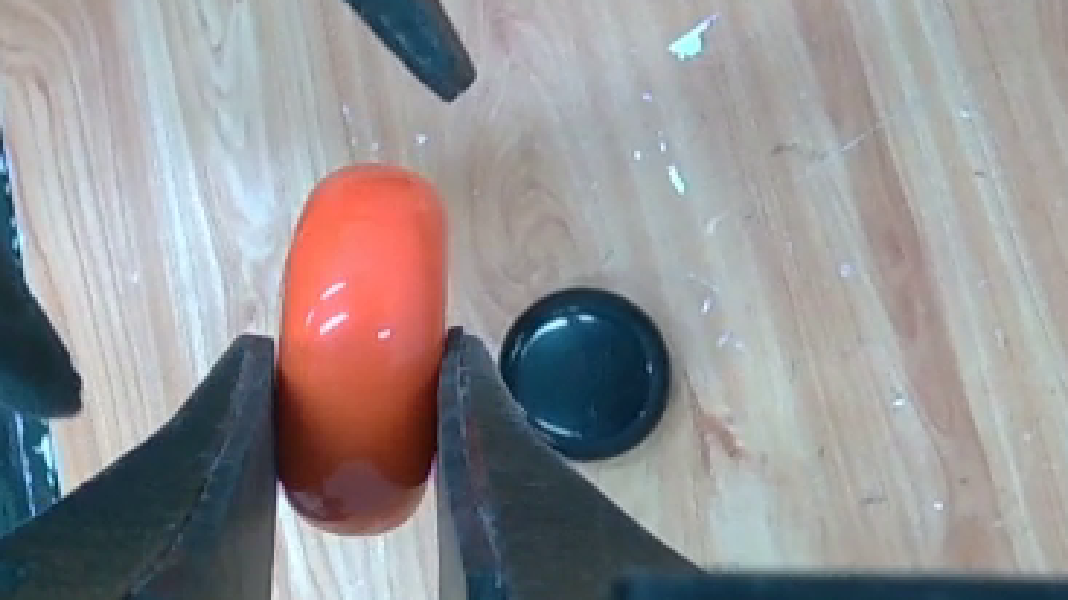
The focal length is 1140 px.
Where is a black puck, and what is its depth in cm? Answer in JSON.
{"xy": [583, 362], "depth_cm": 31.7}
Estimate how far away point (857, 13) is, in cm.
33.3
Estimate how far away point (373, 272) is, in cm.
13.3
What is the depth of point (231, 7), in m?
0.372
